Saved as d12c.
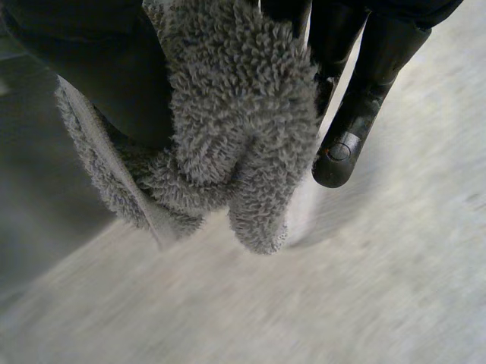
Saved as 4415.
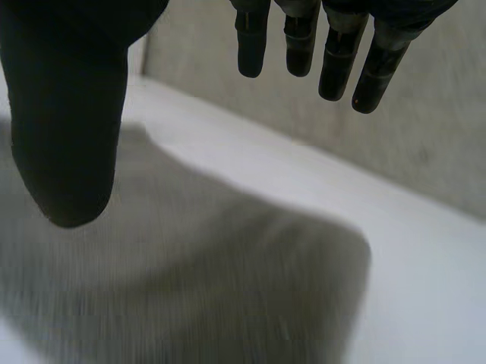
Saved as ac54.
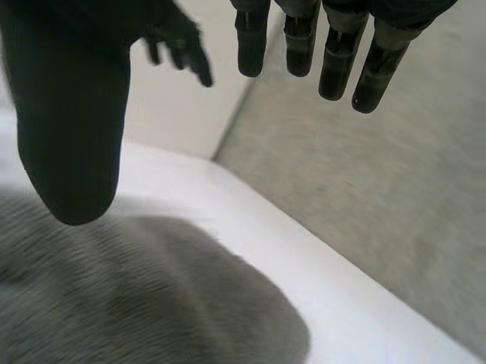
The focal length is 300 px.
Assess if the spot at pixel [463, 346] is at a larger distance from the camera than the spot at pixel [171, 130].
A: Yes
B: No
B
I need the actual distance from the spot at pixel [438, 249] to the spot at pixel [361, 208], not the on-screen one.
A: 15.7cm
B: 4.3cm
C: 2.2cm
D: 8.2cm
A
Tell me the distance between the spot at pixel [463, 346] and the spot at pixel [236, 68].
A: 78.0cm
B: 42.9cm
A
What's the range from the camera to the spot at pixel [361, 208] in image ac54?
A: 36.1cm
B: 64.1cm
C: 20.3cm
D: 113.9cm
B
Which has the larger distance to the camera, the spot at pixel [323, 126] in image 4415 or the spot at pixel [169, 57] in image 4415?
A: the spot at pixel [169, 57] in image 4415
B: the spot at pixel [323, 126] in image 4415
A
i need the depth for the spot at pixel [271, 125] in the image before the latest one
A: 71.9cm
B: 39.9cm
A
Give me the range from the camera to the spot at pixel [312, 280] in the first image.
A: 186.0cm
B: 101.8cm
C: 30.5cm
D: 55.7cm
D
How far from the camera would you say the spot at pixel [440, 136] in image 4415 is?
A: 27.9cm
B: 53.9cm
B
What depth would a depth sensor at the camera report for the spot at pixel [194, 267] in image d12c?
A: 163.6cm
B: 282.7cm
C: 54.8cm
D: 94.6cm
C
